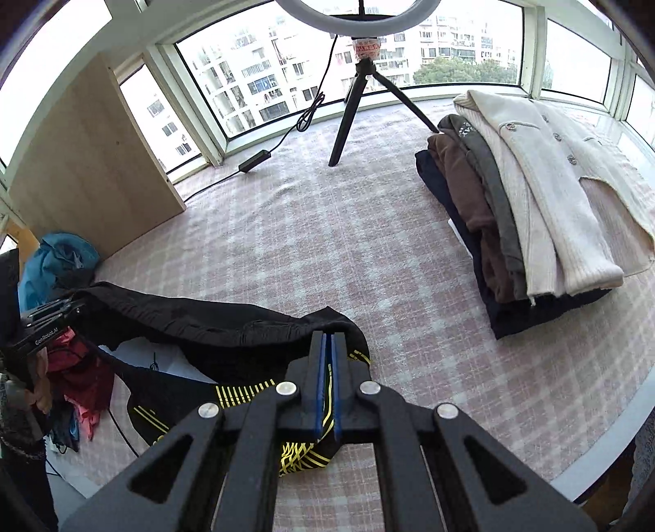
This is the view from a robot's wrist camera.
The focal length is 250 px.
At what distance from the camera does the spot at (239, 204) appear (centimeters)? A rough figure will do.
35 centimeters
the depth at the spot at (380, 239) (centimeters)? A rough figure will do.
26 centimeters
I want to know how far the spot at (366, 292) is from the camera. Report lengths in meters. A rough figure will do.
0.23 meters
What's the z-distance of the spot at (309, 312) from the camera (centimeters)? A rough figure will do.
24 centimeters
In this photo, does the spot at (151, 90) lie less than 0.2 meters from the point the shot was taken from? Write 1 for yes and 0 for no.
0
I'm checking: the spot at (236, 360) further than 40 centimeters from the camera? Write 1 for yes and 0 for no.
0
